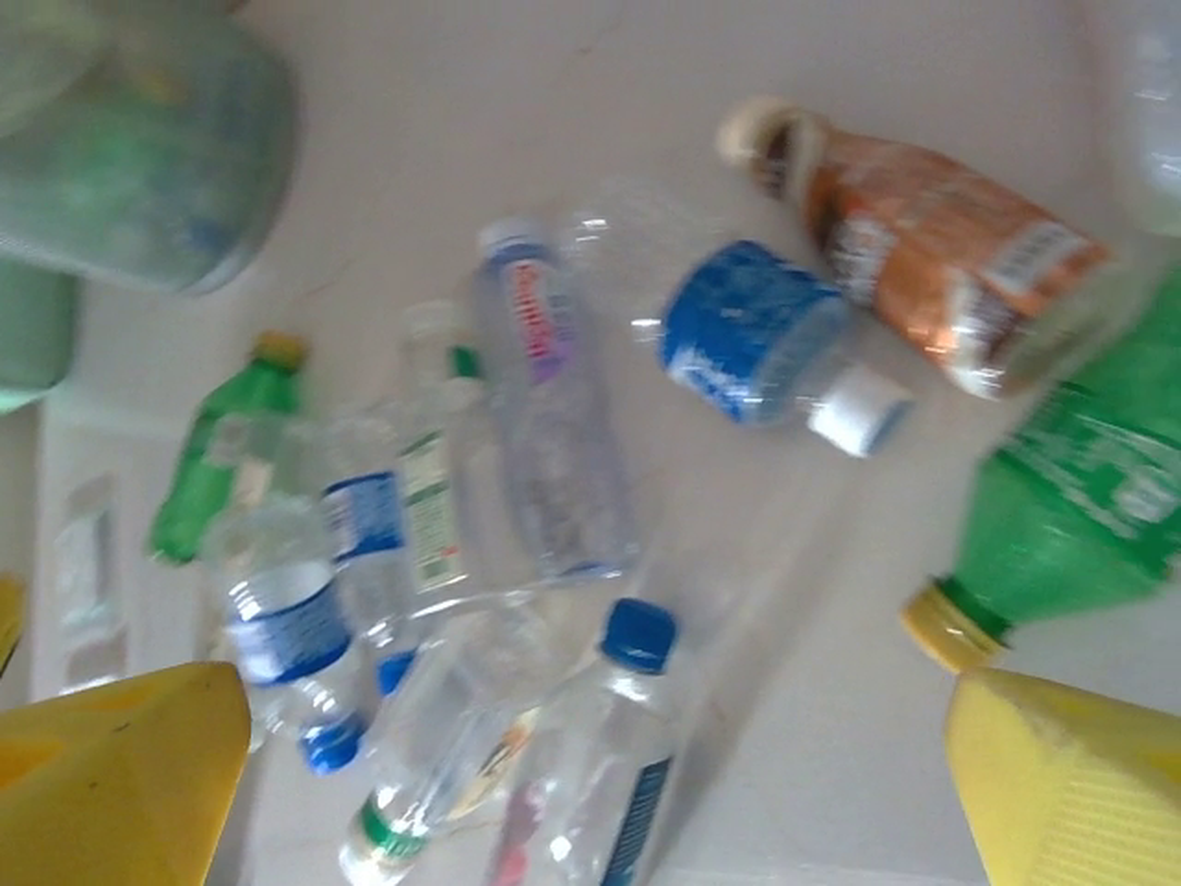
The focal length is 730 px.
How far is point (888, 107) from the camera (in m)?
0.306
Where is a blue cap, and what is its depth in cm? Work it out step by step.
Pixel: (641, 628)
Edge pixels: (608, 625), (673, 647)
Size in the image = √((673 − 608)² + (647 − 625)²) = 69 px
Physical size ≈ 2.8 cm
Distance from the camera = focal length × physical size / size in the image = 730 × 2.8 / 69 = 29.6 cm
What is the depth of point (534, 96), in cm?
41.7
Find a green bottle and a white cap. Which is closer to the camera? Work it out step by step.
Green bottle: pixel (264, 388), depth ≈ 47.5 cm
White cap: pixel (862, 407), depth ≈ 25.3 cm
Depths: 25.3 < 47.5
Closer: white cap
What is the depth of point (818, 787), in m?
0.288
